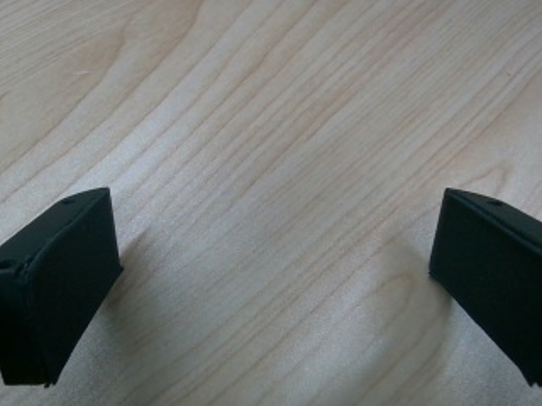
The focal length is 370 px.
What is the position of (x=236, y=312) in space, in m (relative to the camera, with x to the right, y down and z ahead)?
(-0.009, 0.028, 0.094)

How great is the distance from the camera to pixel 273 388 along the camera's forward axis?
3.43 inches

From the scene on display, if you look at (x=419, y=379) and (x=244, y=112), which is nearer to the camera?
(x=419, y=379)

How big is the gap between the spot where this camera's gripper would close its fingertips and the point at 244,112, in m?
0.038

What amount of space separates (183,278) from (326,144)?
2.33 inches

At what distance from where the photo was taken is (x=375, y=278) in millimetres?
100

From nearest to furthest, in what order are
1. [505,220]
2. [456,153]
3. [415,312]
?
[505,220] → [415,312] → [456,153]

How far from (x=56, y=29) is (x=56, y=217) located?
0.099 meters

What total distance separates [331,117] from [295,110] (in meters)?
0.012

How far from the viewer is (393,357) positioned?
0.092 m

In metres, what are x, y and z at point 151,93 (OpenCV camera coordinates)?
(-0.040, -0.037, 0.121)

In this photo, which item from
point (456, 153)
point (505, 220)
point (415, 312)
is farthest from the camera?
point (456, 153)

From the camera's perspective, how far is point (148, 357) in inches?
3.44

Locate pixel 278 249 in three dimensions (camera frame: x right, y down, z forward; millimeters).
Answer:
(2, 13, 101)

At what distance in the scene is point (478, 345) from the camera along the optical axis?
0.095 m

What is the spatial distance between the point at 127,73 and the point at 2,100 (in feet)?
0.139

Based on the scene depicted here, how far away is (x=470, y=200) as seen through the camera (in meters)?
0.084

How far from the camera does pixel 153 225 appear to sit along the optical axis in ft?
0.333

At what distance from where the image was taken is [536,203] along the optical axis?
0.113 meters

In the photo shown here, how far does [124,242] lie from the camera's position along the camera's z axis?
99mm

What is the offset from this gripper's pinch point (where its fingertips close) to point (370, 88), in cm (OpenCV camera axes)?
(3.2, -4.5, 1.5)

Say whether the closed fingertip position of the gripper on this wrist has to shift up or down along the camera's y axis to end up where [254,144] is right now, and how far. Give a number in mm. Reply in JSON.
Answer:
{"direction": "up", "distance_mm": 25}

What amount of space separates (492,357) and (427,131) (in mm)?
67

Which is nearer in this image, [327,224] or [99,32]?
[327,224]

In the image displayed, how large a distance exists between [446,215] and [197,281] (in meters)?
0.063

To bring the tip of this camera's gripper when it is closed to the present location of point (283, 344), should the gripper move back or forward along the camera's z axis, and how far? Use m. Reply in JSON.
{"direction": "back", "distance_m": 0.022}

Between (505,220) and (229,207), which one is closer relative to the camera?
(505,220)
